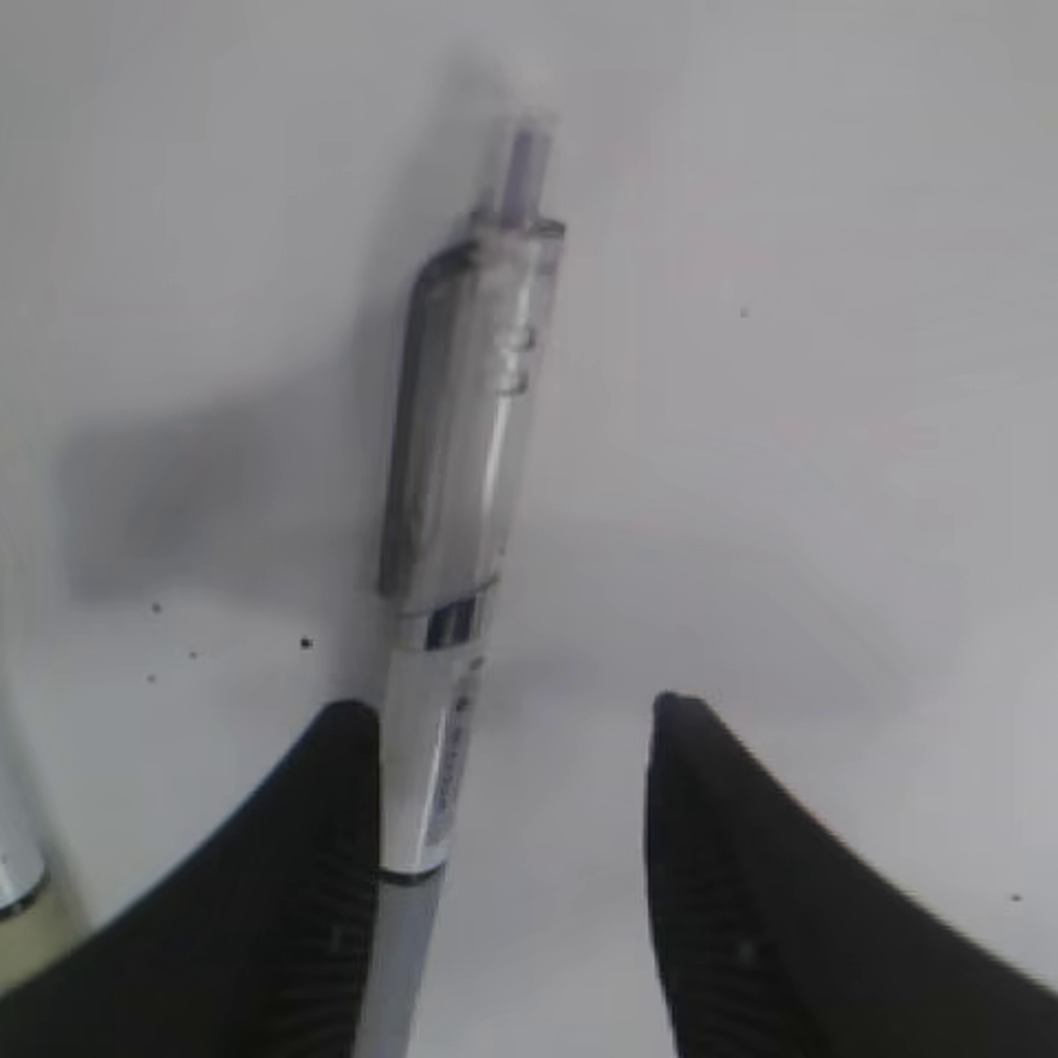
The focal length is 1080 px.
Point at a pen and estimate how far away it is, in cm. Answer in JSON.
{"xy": [481, 298], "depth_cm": 11.8}
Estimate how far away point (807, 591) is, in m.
0.139
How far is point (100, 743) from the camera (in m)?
0.142
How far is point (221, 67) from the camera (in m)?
0.115
